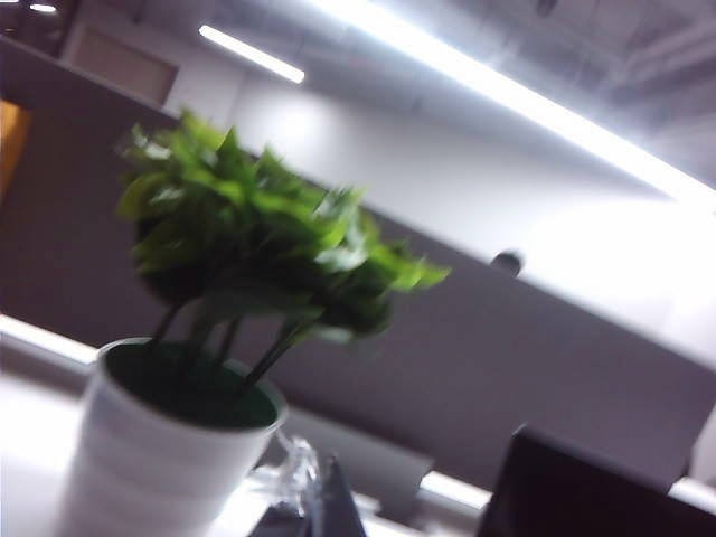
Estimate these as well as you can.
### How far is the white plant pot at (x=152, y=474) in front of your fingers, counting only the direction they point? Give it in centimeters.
Roughly 18.0 centimeters ahead of the tips.

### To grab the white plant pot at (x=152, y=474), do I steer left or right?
Left, that's it.

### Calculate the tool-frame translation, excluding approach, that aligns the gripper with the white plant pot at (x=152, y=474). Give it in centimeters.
It's 14.4 centimeters left and 22.3 centimeters down in the gripper's frame.

